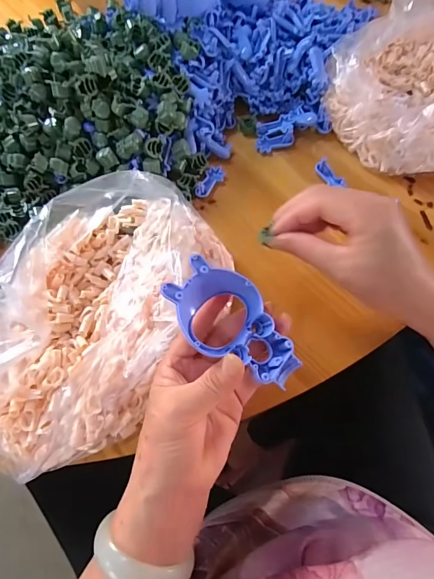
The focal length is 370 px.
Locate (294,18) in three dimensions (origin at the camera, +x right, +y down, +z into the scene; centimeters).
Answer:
(7.9, -27.9, 39.0)

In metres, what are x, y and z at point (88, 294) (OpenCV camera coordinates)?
(-0.113, 0.005, 0.317)

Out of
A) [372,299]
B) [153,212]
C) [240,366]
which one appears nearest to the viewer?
[240,366]

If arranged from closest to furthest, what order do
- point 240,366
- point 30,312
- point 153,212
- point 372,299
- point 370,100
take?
point 240,366
point 372,299
point 30,312
point 153,212
point 370,100

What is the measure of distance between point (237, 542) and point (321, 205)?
30.8 centimetres

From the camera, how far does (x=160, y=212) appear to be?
326 millimetres

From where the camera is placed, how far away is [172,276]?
275mm

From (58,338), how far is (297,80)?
35.2 centimetres

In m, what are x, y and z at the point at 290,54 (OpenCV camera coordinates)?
(0.075, -0.240, 0.385)

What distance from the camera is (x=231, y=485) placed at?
83.7cm

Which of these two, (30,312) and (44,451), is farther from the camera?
(30,312)

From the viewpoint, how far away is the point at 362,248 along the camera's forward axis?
24.1cm

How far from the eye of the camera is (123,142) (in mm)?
345

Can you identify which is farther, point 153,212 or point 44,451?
point 153,212

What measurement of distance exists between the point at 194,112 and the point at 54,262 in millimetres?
203

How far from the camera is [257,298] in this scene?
0.257m

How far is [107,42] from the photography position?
37.7cm

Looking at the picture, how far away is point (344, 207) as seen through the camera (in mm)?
240

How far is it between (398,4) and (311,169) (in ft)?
0.512

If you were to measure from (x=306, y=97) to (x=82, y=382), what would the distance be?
1.195ft

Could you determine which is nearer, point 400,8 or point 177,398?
point 177,398

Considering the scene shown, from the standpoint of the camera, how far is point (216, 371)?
23.2cm

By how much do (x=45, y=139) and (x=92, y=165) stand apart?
5.5 cm
